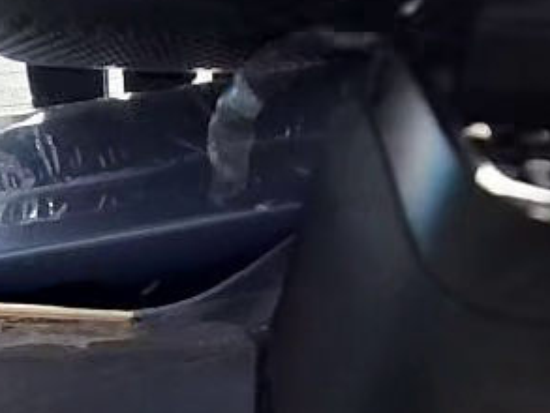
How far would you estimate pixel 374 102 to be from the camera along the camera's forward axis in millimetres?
58

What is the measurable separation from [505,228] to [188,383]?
63 millimetres

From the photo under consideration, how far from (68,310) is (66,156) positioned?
23 millimetres

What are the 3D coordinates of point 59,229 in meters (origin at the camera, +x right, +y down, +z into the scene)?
(-0.031, 0.003, 0.076)

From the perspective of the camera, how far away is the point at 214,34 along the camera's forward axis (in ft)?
0.20

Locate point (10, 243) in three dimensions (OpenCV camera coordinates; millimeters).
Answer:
(-38, 5, 76)

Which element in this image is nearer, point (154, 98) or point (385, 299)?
point (385, 299)

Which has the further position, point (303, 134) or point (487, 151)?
point (303, 134)

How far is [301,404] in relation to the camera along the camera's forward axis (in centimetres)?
7.7

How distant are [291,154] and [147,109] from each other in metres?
0.02

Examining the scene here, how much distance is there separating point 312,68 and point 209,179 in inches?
0.81

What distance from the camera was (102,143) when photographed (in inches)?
3.21

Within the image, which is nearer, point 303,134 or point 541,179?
point 541,179

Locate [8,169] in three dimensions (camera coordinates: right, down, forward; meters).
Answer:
(-0.040, -0.006, 0.081)

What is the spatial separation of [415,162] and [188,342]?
0.163ft

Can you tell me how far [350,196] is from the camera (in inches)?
2.52

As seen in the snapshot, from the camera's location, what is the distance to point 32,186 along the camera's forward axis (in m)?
0.08

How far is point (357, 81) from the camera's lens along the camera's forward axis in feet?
0.21

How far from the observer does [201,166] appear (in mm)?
79

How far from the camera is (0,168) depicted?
0.267ft
